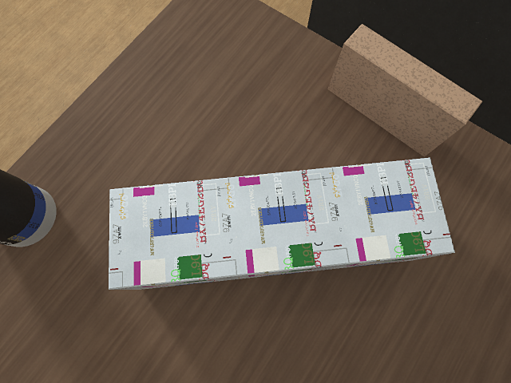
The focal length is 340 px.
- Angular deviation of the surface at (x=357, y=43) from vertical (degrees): 90°
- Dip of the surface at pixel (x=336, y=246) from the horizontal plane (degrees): 0°
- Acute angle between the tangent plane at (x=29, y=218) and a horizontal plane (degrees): 90°
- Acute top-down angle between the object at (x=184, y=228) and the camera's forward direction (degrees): 85°
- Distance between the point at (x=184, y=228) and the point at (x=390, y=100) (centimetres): 19 centimeters
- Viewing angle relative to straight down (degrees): 16°
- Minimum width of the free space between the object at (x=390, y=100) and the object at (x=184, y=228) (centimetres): 4 centimeters
